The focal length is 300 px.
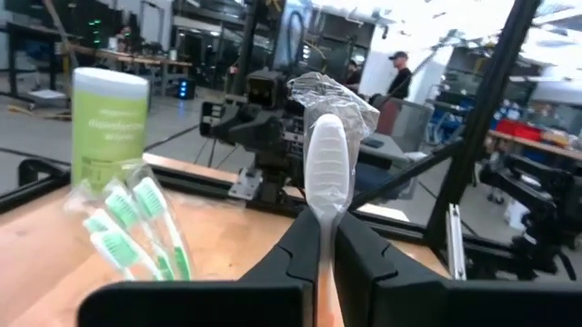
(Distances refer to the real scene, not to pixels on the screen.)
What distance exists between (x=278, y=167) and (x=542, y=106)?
5.703 metres

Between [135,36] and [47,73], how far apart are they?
1278 mm

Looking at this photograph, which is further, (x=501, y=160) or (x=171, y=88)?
(x=171, y=88)

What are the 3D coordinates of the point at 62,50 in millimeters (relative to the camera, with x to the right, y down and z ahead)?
(-3034, -1524, 3813)

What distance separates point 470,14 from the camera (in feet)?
14.861

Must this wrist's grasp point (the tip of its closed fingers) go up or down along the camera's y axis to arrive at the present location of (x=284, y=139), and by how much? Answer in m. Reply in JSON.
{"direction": "up", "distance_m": 0.058}

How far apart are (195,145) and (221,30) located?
8.197 feet

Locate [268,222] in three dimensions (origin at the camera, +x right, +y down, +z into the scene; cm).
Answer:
(-4.9, 11.1, 57.7)

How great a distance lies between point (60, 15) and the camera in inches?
143.08

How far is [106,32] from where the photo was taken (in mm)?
4171

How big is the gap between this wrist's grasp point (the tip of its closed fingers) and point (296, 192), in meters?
0.599

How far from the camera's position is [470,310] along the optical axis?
0.116ft

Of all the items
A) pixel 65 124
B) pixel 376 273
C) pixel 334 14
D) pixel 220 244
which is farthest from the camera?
pixel 334 14

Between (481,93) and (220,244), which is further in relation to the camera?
(481,93)

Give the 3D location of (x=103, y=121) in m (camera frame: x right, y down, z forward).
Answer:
(-0.299, -0.071, 0.458)

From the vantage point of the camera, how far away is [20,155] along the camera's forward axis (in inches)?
95.47

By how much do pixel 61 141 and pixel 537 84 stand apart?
21.370 feet

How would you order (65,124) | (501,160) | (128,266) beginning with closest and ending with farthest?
(128,266), (501,160), (65,124)

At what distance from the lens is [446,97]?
4.974 m

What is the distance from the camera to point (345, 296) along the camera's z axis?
81 millimetres

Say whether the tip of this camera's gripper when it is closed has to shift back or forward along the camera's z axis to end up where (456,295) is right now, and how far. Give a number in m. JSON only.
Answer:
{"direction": "back", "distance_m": 0.075}

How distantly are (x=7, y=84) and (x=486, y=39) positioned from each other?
6.832m

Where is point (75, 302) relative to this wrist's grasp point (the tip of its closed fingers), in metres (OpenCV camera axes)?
(-0.245, 0.128, 0.204)

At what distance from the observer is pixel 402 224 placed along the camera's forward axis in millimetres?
667

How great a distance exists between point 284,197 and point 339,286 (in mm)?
561

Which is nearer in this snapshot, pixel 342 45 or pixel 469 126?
pixel 469 126

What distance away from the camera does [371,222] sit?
642 millimetres
